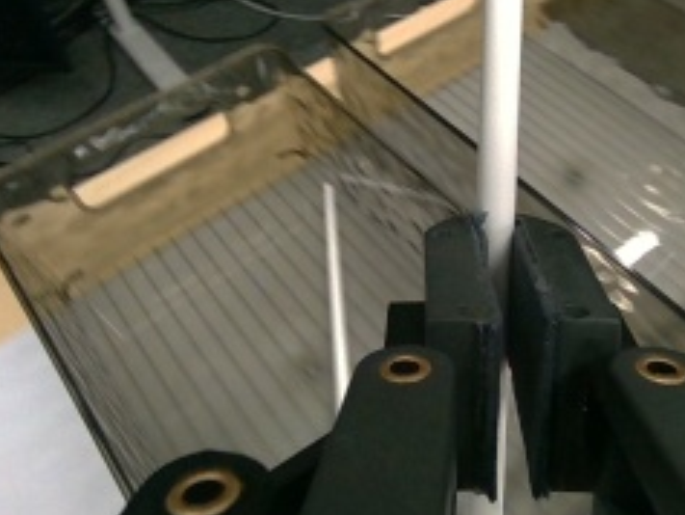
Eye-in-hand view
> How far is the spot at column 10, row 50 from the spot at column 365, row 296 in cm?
roughly 131 centimeters
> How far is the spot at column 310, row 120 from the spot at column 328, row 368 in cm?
roughly 14 centimeters
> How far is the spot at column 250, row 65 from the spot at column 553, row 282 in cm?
roughly 27 centimeters
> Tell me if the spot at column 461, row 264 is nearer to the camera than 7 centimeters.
no
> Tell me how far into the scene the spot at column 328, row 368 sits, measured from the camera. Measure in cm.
roughly 30 centimeters
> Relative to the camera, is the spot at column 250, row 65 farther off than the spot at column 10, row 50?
no
